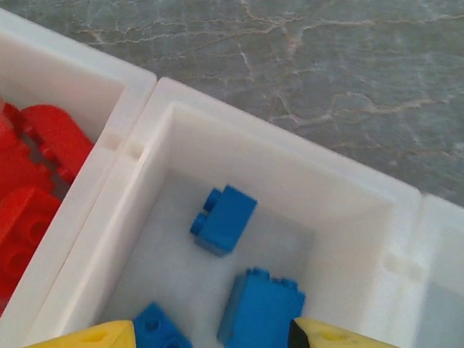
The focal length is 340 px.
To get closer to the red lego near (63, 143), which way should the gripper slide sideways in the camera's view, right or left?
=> left
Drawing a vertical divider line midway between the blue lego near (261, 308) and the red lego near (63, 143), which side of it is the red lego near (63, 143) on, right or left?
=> left
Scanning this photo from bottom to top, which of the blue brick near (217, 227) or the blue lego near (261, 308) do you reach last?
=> the blue brick
